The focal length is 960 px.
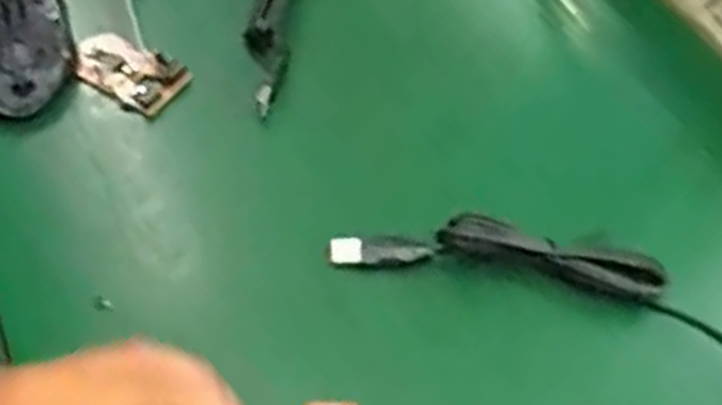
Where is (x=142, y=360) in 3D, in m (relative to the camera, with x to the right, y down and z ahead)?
(-0.073, 0.052, 0.311)

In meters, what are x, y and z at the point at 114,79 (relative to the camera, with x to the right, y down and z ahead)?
(-0.139, -0.069, 0.536)

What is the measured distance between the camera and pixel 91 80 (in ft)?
1.75

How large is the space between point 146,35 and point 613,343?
1.056 ft

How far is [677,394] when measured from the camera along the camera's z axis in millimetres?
433

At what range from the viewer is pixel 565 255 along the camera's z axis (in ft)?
1.48

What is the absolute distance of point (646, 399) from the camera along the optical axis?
0.44 metres

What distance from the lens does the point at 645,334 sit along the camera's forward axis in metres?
0.44

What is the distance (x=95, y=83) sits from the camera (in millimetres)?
535

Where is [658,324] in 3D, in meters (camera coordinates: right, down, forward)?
(0.129, 0.054, 0.441)

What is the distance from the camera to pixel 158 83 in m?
0.53

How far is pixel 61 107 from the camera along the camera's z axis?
0.53m

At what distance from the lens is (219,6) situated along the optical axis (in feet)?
2.01
